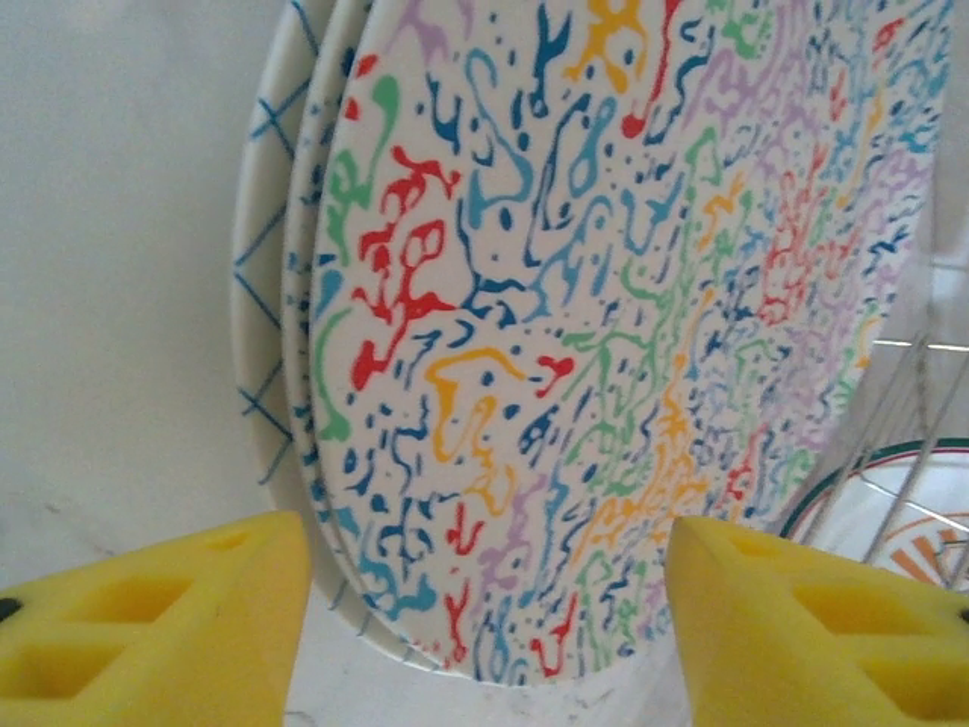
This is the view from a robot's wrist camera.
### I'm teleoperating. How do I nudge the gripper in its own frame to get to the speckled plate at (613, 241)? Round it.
Right 3 cm, then up 3 cm, then forward 6 cm.

